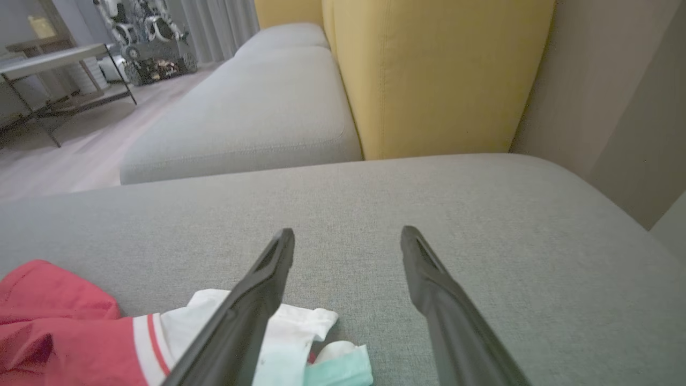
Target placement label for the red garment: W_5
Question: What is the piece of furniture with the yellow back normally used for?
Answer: It is normally used for sitting or lounging.

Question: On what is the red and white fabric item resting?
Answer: On the grey seat cushion.

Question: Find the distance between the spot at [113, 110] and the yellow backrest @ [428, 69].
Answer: Approx. 267.0 cm.

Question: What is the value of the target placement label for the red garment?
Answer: W_5

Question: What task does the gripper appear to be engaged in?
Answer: Possibly picking up or tidying cloth items.

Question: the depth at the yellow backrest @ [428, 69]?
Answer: Approx. 43.7 cm.

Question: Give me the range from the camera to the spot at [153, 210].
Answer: Approx. 35.1 cm.

